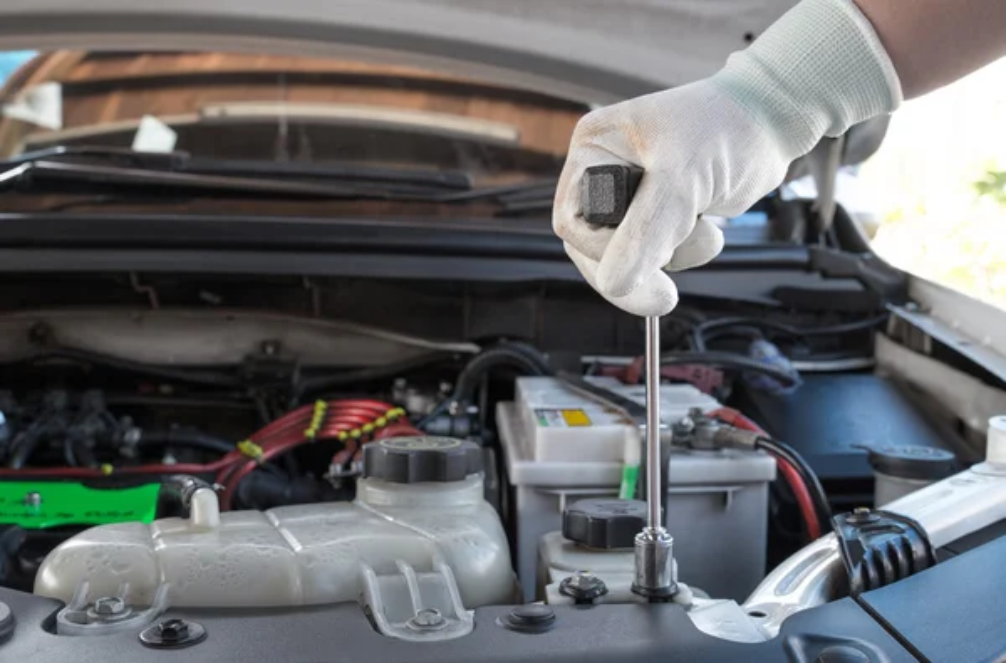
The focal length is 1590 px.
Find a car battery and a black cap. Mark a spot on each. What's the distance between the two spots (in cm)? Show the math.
Car battery: pixel (594, 465), depth ≈ 113.4 cm
Black cap: pixel (421, 459), depth ≈ 107.1 cm
Difference in the image plane ≈ 12.1 cm
Depth difference = 113.4 - 107.1 = 6.3 cm
Straight-line distance = sqrt(difference in the image plane^2 + depth difference^2) = sqrt(12.1^2 + 6.3^2) = 13.6 cm
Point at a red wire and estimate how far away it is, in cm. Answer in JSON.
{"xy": [783, 470], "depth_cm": 114.7}
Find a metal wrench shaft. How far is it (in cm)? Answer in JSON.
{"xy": [653, 539], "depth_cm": 93.0}
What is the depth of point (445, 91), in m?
1.577
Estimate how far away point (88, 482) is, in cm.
122.5
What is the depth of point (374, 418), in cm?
128.5
